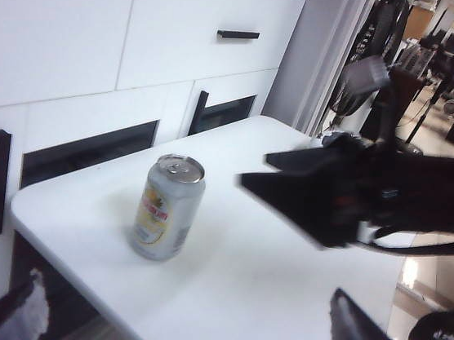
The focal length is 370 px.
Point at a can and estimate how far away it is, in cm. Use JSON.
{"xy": [175, 187], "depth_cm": 38.7}
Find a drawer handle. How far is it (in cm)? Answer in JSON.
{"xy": [224, 33], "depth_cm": 69.9}
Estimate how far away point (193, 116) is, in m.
0.770
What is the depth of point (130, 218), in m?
0.487
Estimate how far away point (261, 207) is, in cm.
60.6
